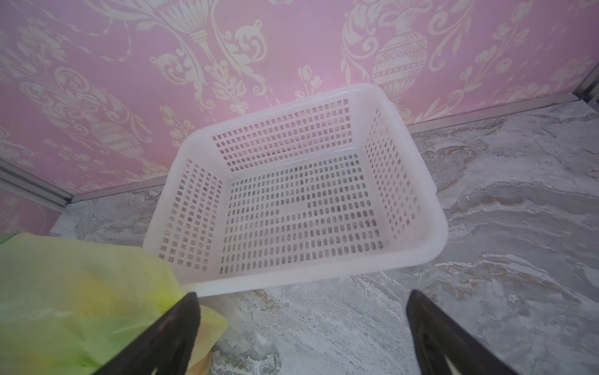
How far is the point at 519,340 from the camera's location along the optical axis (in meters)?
0.21

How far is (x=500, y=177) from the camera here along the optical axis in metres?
0.30

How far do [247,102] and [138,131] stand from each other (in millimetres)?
241

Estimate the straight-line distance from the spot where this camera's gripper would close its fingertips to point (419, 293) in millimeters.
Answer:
52

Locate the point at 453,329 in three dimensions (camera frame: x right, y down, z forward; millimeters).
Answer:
(50, 46, 70)

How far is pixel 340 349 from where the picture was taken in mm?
249

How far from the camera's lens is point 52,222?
0.57 meters

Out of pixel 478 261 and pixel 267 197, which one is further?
pixel 267 197

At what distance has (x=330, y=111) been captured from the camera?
1.183 ft

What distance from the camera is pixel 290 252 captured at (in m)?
0.32

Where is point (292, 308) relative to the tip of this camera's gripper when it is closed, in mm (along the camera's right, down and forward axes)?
(-11, 108, 188)

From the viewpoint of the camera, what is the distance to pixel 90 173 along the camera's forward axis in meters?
0.53

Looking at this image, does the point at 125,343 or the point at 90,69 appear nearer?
the point at 125,343

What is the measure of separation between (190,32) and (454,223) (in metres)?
0.44

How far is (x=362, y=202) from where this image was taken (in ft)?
1.11

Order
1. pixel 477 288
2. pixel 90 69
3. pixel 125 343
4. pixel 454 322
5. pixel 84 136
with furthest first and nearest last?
pixel 84 136 → pixel 90 69 → pixel 477 288 → pixel 125 343 → pixel 454 322

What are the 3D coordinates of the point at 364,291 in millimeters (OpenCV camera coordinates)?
(82, 132, 273)

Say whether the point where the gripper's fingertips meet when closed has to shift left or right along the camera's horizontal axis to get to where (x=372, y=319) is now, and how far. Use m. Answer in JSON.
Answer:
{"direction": "right", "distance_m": 0.088}

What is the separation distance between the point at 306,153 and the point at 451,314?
1.019ft

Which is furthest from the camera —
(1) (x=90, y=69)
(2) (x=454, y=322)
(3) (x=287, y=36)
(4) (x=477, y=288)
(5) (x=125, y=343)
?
(1) (x=90, y=69)

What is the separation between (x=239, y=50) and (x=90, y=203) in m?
0.54

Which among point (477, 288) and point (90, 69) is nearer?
point (477, 288)

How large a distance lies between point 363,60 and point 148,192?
0.52 meters

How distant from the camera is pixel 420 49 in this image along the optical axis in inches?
12.22

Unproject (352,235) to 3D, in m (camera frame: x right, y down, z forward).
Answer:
(0.076, 0.074, 0.314)

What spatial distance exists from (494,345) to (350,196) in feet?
0.73

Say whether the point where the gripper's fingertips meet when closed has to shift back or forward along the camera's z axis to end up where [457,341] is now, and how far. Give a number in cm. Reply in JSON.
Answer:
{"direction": "back", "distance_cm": 2.9}
